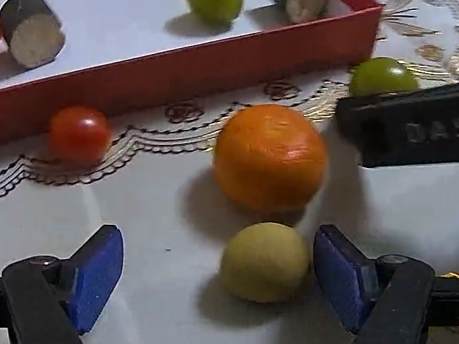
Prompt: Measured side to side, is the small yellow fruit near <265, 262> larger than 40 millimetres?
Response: no

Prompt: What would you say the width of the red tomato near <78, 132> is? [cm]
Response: 3 centimetres

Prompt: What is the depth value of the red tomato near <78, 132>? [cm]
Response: 20 centimetres

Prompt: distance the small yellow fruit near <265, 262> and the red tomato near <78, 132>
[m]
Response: 0.10 metres

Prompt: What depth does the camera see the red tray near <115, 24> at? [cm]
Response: 31 centimetres

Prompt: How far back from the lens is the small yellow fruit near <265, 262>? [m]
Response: 0.15 metres

